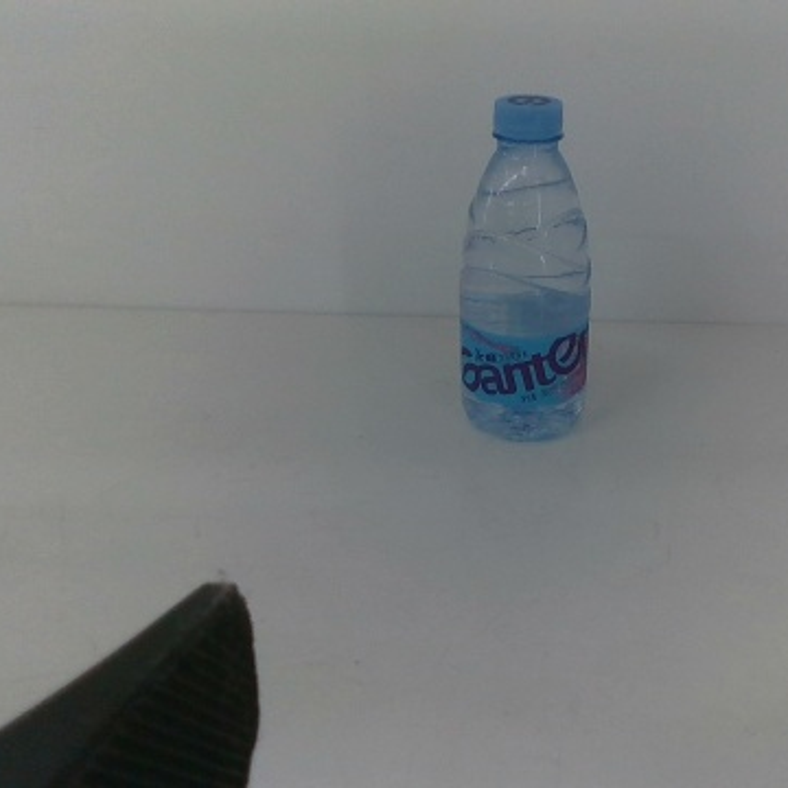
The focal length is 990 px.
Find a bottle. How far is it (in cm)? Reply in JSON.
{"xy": [528, 263], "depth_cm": 47.4}
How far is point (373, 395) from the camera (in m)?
0.557
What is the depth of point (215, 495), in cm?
46.3
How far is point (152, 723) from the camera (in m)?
0.091
